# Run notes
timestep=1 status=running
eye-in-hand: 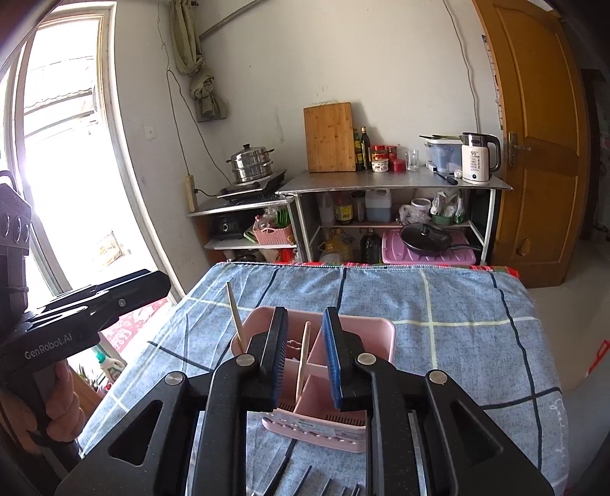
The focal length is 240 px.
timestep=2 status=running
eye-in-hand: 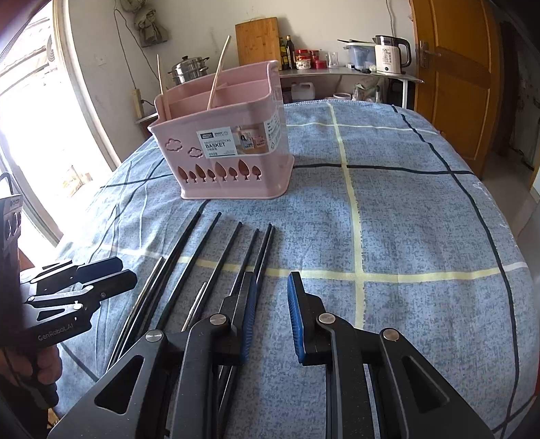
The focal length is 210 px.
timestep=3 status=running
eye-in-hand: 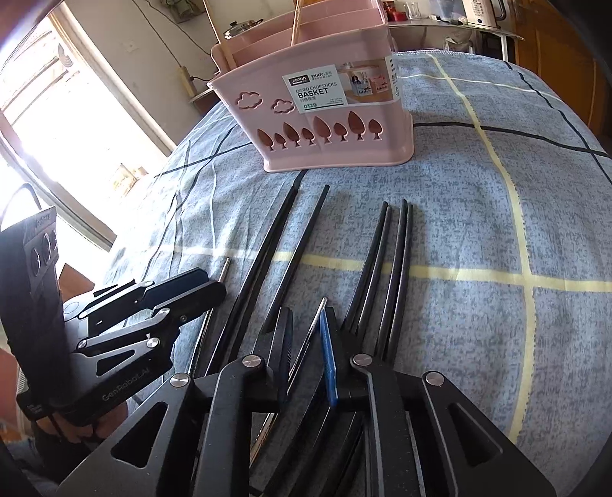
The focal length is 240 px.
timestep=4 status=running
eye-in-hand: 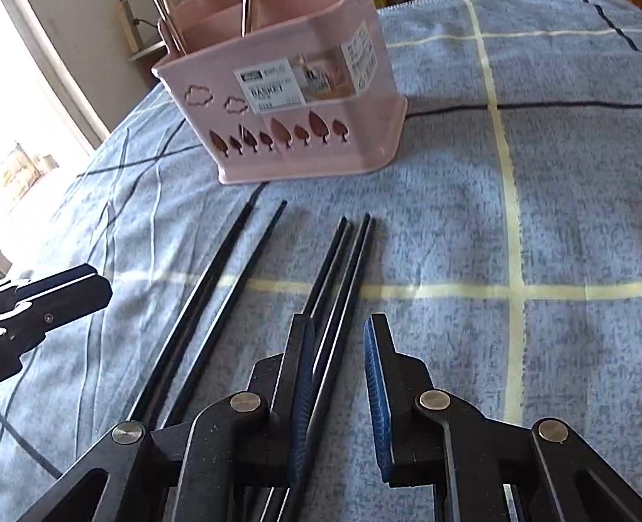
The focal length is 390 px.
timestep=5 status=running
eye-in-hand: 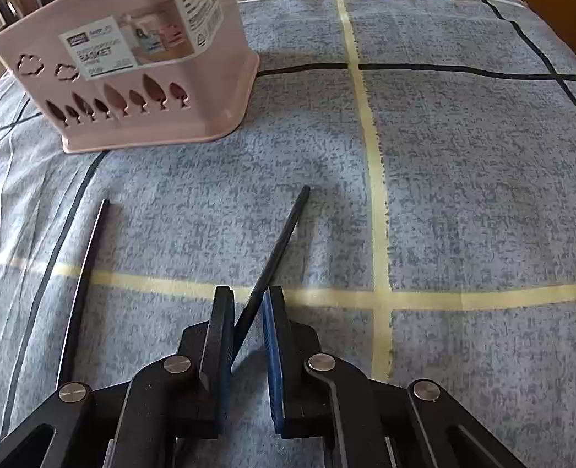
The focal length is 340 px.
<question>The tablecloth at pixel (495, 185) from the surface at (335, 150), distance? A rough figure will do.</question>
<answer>Straight line: 0.08 m.</answer>
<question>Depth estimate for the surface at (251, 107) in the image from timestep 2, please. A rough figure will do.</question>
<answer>Around 0.16 m.</answer>
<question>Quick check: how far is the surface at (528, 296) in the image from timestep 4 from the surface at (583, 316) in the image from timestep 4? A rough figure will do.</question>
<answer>Estimated: 0.03 m.</answer>
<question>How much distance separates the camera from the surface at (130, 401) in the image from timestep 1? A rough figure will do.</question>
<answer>0.27 m, roughly.</answer>
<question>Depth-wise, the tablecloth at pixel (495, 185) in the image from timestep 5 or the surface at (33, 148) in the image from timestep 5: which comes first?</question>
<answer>the tablecloth at pixel (495, 185) in the image from timestep 5</answer>
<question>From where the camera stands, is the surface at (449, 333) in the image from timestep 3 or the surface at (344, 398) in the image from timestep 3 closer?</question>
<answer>The surface at (344, 398) in the image from timestep 3, I think.</answer>
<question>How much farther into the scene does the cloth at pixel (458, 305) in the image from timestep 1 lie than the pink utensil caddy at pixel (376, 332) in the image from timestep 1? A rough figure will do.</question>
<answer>Looks like 0.14 m.</answer>
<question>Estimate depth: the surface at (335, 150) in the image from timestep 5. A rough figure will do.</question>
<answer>Maybe 0.16 m.</answer>
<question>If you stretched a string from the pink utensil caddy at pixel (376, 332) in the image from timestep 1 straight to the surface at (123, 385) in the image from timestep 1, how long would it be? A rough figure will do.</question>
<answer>It's about 0.47 m.</answer>
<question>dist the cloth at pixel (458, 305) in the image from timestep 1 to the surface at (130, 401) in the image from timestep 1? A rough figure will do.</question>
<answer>approx 0.62 m</answer>
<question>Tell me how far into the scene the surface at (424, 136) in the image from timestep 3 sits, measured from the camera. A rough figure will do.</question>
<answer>About 0.17 m from the camera.</answer>
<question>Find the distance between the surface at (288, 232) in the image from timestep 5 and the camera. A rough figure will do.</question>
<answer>It's 0.14 m away.</answer>
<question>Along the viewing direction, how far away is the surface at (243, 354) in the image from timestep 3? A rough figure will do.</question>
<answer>The depth is 0.13 m.</answer>
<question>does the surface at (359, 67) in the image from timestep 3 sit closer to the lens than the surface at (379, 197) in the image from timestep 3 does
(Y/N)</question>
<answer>Y</answer>
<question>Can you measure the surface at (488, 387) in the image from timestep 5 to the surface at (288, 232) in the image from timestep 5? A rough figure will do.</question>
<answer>The distance is about 0.11 m.</answer>
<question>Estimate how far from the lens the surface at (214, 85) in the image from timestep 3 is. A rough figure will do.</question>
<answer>Roughly 0.14 m.</answer>
